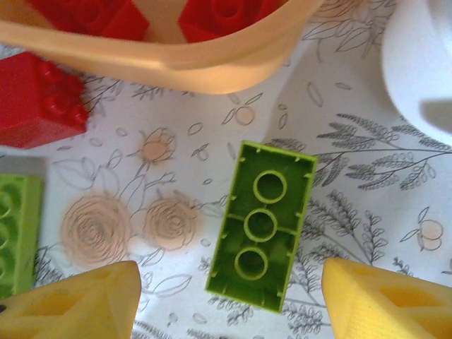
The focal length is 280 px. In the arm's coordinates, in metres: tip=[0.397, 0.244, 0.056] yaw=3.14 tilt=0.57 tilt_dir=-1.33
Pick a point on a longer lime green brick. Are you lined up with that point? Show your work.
Longer lime green brick: pixel (272, 183)
Where the gripper would land: (239, 260)
Offset right in the image ≈ 0.015 m
Offset up in the image ≈ 0.032 m
Image right, in the arm's axes = (cos(yaw), sin(yaw)) = (cos(3.14), sin(3.14)) = (-1.000, 0.002)
Image up, in the arm's axes = (-sin(yaw), cos(yaw)) = (-0.002, -1.000)
Move = offset right × image right + offset up × image up = 0.015 × (-1.000, 0.002) + 0.032 × (-0.002, -1.000) = (-0.015, -0.032) m
Target = tip + move = (0.397, 0.244) + (-0.015, -0.032) = (0.382, 0.212) m
Distance to move = √((-0.015)² + (-0.032)²) = 0.035 m
Lined up (within 0.02 m)? 0.035 ≥ 0.02, so no
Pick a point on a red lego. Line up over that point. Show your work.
Red lego: pixel (116, 19)
Where the gripper would land: (239, 260)
Offset right in the image ≈ -0.049 m
Offset up in the image ≈ 0.104 m
Image right, in the arm's axes = (cos(yaw), sin(yaw)) = (cos(3.14), sin(3.14)) = (-1.000, 0.002)
Image up, in the arm's axes = (-sin(yaw), cos(yaw)) = (-0.002, -1.000)
Move = offset right × image right + offset up × image up = -0.049 × (-1.000, 0.002) + 0.104 × (-0.002, -1.000) = (0.049, -0.104) m
Target = tip + move = (0.397, 0.244) + (0.049, -0.104) = (0.446, 0.140) m
Distance to move = √(0.049² + (-0.104)²) = 0.115 m
Already lined up (within 0.02 m)? 0.115 ≥ 0.02, so no
